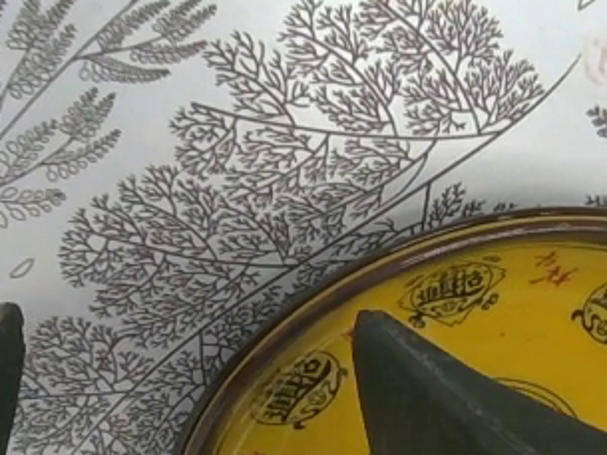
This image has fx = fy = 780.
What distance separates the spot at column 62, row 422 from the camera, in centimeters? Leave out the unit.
18
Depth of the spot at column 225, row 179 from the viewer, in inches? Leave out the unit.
7
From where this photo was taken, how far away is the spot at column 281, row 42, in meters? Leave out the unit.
0.16
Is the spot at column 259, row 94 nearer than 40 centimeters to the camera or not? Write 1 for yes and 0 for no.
1
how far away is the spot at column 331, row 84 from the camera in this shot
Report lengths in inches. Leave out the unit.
6
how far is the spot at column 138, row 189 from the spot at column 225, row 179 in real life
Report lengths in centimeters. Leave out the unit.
2
